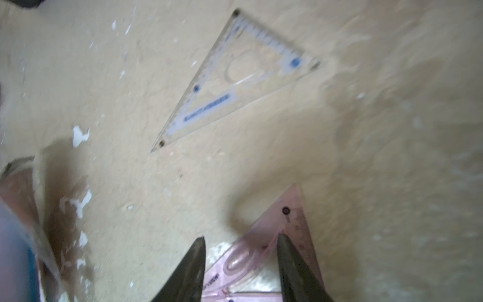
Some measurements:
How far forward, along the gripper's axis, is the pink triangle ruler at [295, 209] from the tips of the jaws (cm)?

1.0

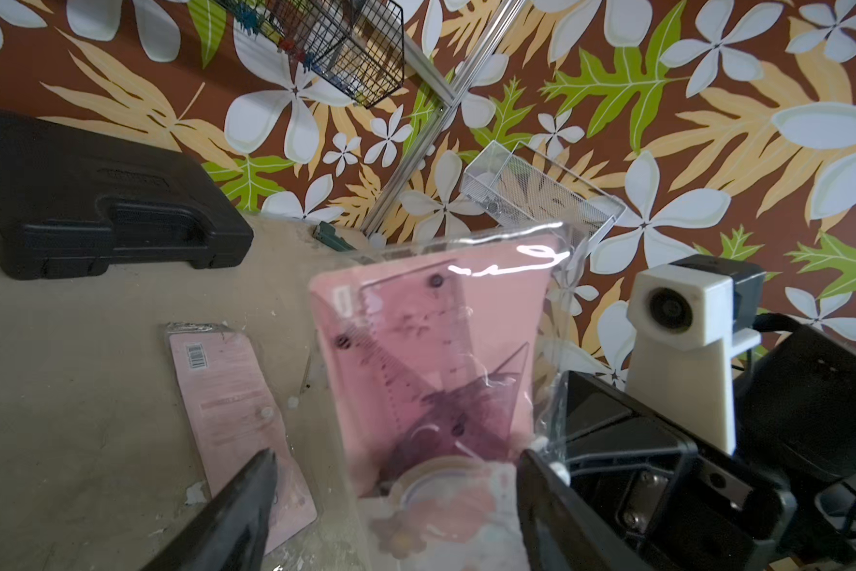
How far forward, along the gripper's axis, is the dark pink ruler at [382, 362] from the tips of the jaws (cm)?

1.5

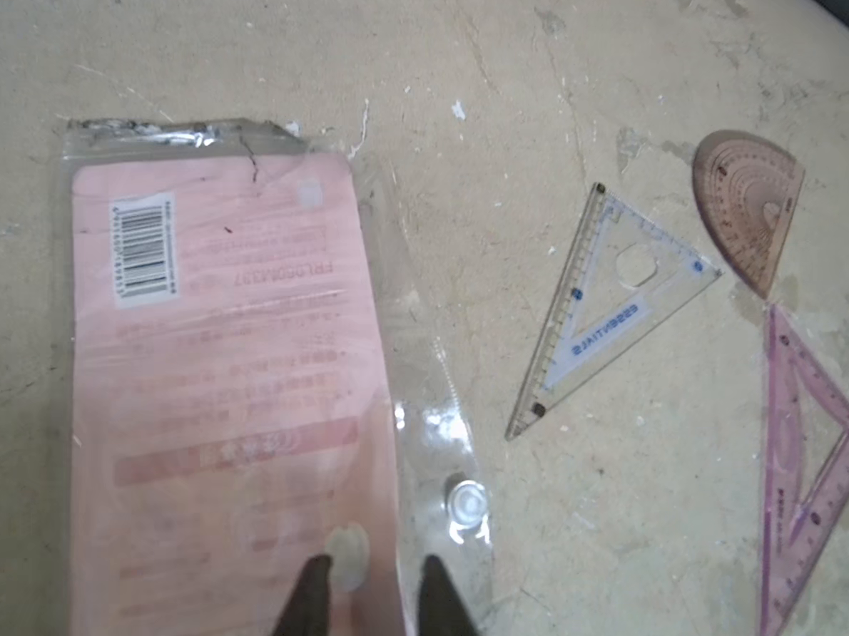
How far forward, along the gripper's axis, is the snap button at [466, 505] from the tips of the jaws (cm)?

4.3

